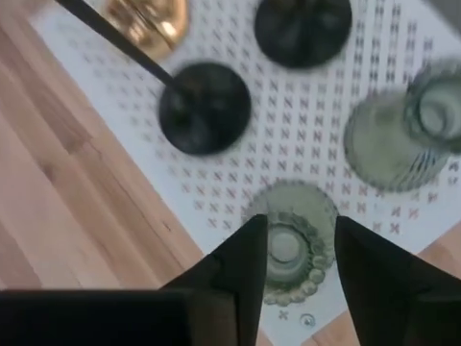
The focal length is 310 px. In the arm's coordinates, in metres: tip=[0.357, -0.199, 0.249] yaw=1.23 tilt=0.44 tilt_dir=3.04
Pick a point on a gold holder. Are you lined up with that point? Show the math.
Gold holder: pixel (151, 20)
Spot straight below the gripper: (305, 213)
Offset right in the picture ≈ -0.108 m
Offset up in the picture ≈ 0.136 m
Picture right, in the arm's axes = (cos(yaw), sin(yaw)) = (cos(1.23), sin(1.23)) = (0.334, 0.942)
Picture up, in the arm's axes = (-sin(yaw), cos(yaw)) = (-0.942, 0.334)
Move = offset right × picture right + offset up × picture up = -0.108 × (0.334, 0.942) + 0.136 × (-0.942, 0.334) = (-0.164, -0.056) m
New position = tip + move = (0.357, -0.199) + (-0.164, -0.056) = (0.193, -0.255) m
Distance to move = √((-0.164)² + (-0.056)²) = 0.173 m
Lined up (within 0.02 m)? 0.173 ≥ 0.02, so no
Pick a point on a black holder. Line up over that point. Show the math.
Black holder: pixel (303, 27)
Spot straight below the gripper: (305, 213)
Offset right in the picture ≈ 0.000 m
Offset up in the picture ≈ 0.124 m
Picture right, in the arm's axes = (cos(yaw), sin(yaw)) = (cos(1.23), sin(1.23)) = (0.334, 0.942)
Picture up, in the arm's axes = (-sin(yaw), cos(yaw)) = (-0.942, 0.334)
Move = offset right × picture right + offset up × picture up = 0.000 × (0.334, 0.942) + 0.124 × (-0.942, 0.334) = (-0.117, 0.041) m
New position = tip + move = (0.357, -0.199) + (-0.117, 0.041) = (0.240, -0.158) m
Distance to move = √((-0.117)² + 0.041²) = 0.124 m
Lined up before moving (within 0.02 m)? 0.124 ≥ 0.02, so no
